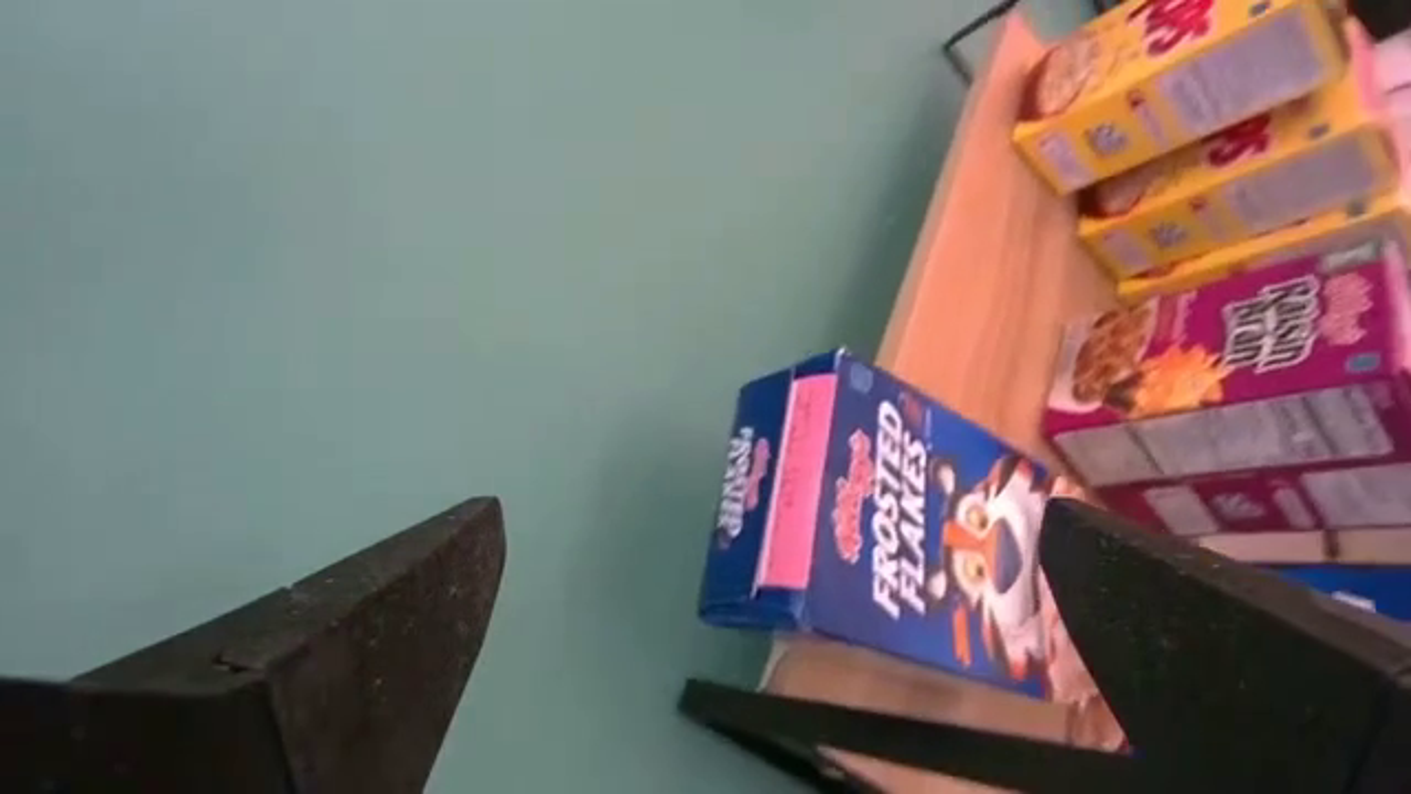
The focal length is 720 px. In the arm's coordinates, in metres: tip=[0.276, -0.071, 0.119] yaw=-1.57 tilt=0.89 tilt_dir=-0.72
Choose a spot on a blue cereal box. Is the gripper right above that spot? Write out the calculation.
Blue cereal box: at (874, 539)
Going straight down, the gripper lands at: (470, 565)
Offset right in the picture ≈ 0.066 m
Offset up in the picture ≈ 0.004 m
Picture right, in the arm's axes = (cos(yaw), sin(yaw)) = (cos(-1.57), sin(-1.57)) = (0.001, -1.000)
Picture up, in the arm's axes = (-sin(yaw), cos(yaw)) = (1.000, 0.001)
Move = offset right × picture right + offset up × picture up = 0.066 × (0.001, -1.000) + 0.004 × (1.000, 0.001) = (0.004, -0.066) m
Goal = tip + move = (0.276, -0.071) + (0.004, -0.066) = (0.280, -0.137) m
Distance to move = √(0.004² + (-0.066)²) = 0.066 m
Lined up (within 0.02 m)? 0.066 ≥ 0.02, so no
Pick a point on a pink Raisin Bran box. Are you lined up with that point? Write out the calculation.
Pink Raisin Bran box: at (1226, 417)
Going straight down, the gripper lands at: (470, 565)
Offset right in the picture ≈ 0.234 m
Offset up in the picture ≈ 0.055 m
Picture right, in the arm's axes = (cos(yaw), sin(yaw)) = (cos(-1.57), sin(-1.57)) = (0.001, -1.000)
Picture up, in the arm's axes = (-sin(yaw), cos(yaw)) = (1.000, 0.001)
Move = offset right × picture right + offset up × picture up = 0.234 × (0.001, -1.000) + 0.055 × (1.000, 0.001) = (0.055, -0.234) m
Goal = tip + move = (0.276, -0.071) + (0.055, -0.234) = (0.331, -0.305) m
Distance to move = √(0.055² + (-0.234)²) = 0.240 m
Lined up (within 0.02 m)? 0.240 ≥ 0.02, so no
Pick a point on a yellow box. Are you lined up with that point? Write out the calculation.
Yellow box: at (1374, 219)
Going straight down, the gripper lands at: (470, 565)
Offset right in the picture ≈ 0.330 m
Offset up in the picture ≈ 0.152 m
Picture right, in the arm's axes = (cos(yaw), sin(yaw)) = (cos(-1.57), sin(-1.57)) = (0.001, -1.000)
Picture up, in the arm's axes = (-sin(yaw), cos(yaw)) = (1.000, 0.001)
Move = offset right × picture right + offset up × picture up = 0.330 × (0.001, -1.000) + 0.152 × (1.000, 0.001) = (0.152, -0.330) m
Goal = tip + move = (0.276, -0.071) + (0.152, -0.330) = (0.428, -0.401) m
Distance to move = √(0.152² + (-0.330)²) = 0.363 m
Lined up (within 0.02 m)? 0.363 ≥ 0.02, so no
